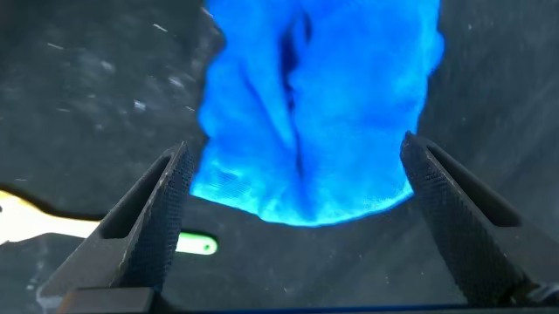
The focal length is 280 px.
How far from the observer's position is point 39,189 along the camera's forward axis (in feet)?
0.635

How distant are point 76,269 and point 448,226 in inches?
4.15

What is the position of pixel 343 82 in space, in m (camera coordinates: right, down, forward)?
(0.034, -0.036, 0.137)

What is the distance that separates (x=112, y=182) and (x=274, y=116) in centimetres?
12.9

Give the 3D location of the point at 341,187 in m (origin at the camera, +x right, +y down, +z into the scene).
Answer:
(0.038, 0.017, 0.159)

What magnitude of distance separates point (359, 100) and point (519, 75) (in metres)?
0.143

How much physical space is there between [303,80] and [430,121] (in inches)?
4.48

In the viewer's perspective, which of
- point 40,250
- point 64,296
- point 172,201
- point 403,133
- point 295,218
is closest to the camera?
point 64,296

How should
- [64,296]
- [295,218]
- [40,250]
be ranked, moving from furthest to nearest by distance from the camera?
[40,250] > [295,218] > [64,296]

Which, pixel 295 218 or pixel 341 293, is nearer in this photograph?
pixel 295 218

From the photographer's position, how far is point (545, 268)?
0.063m

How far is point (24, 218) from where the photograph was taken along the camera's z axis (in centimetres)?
19.1

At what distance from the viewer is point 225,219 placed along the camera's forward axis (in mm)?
211

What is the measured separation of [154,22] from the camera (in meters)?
0.168

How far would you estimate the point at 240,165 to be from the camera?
16.4cm

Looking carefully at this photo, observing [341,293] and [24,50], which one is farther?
[341,293]

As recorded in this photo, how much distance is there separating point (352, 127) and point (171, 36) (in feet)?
0.397

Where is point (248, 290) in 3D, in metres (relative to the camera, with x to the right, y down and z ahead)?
(-0.021, 0.112, 0.233)

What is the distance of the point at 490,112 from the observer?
0.661ft

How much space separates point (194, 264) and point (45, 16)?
19.0cm

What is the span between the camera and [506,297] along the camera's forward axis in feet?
0.221

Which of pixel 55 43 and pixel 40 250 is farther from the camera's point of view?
pixel 40 250

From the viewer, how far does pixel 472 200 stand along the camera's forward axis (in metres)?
0.084
